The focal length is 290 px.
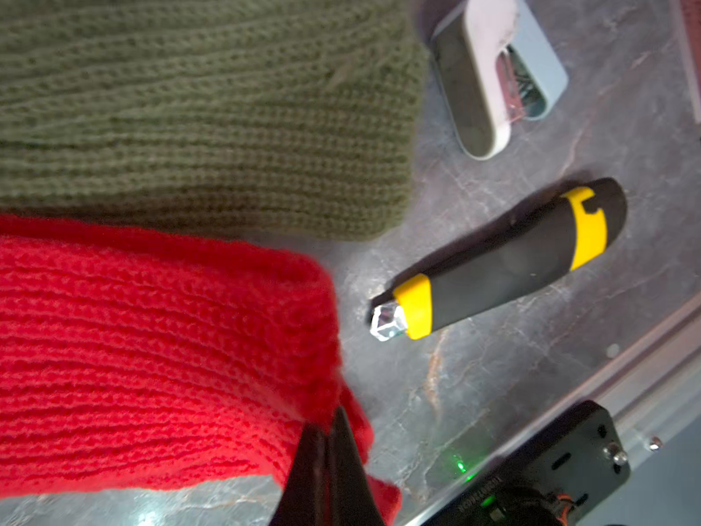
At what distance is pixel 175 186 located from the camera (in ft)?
0.341

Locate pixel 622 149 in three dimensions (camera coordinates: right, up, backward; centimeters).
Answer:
(16.6, 6.5, -19.6)

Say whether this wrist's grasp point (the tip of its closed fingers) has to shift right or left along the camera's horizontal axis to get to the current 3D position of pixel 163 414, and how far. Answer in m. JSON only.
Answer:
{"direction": "left", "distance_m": 0.064}

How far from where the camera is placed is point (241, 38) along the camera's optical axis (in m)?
0.092

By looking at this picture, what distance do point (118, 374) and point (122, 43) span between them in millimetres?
103

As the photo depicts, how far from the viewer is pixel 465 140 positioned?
159 millimetres

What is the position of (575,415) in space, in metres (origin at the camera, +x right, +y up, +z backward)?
(0.157, -0.100, -0.223)

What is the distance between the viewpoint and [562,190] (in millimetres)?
190

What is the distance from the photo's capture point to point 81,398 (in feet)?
0.329

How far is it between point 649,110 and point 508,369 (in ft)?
0.564

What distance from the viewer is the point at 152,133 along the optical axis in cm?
9.5

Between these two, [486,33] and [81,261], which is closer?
[81,261]

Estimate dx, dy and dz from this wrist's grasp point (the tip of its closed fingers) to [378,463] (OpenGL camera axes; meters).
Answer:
(0.025, -0.070, -0.096)

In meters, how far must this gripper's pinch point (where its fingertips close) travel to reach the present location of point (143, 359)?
0.070

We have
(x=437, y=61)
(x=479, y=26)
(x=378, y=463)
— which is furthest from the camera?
(x=378, y=463)

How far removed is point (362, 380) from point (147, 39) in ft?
0.564

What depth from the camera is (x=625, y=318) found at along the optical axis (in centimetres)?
22.4

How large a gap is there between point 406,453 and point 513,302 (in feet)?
0.370

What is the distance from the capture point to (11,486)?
0.342ft

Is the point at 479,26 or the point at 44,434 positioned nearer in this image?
the point at 44,434

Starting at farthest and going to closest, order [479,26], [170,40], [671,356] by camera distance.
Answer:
[671,356] > [479,26] > [170,40]

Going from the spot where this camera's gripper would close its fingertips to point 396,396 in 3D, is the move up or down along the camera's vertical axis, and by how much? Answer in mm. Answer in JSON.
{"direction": "down", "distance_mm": 27}

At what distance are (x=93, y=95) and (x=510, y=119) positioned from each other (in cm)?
16.5

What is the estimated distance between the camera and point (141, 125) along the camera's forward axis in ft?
0.305

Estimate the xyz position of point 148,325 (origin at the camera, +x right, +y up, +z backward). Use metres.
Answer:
(-0.071, -0.020, -0.098)
